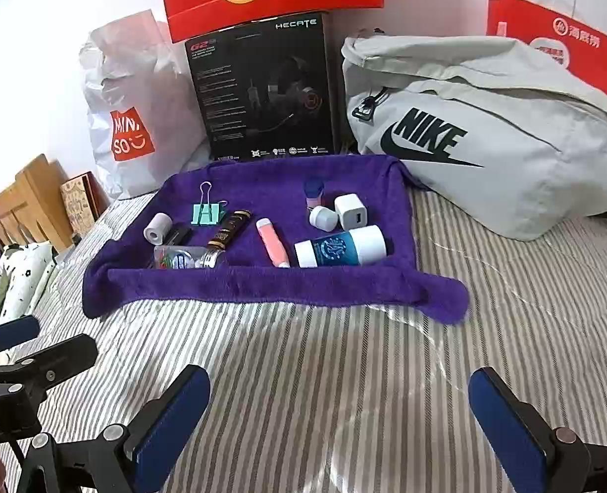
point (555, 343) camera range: 177mm
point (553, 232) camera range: 273mm
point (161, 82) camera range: 377mm
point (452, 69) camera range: 284mm
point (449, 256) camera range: 272mm
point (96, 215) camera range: 736mm
